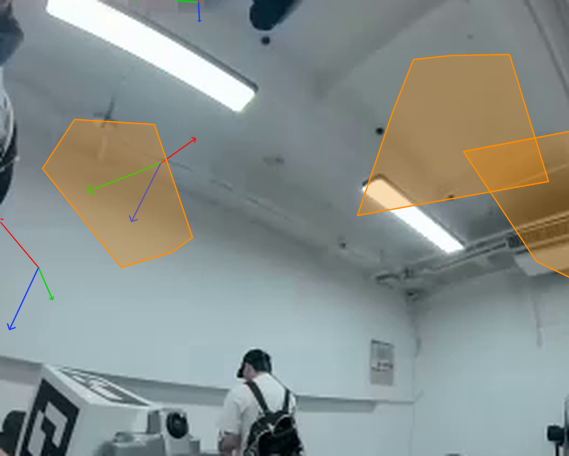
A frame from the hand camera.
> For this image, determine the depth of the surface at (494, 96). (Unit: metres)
2.14 m
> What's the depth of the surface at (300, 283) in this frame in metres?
3.58 m
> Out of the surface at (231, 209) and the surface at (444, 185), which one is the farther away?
The surface at (231, 209)
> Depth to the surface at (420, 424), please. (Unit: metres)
3.43 m
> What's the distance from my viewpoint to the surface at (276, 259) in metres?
3.56 m
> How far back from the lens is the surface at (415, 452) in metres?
3.29 m
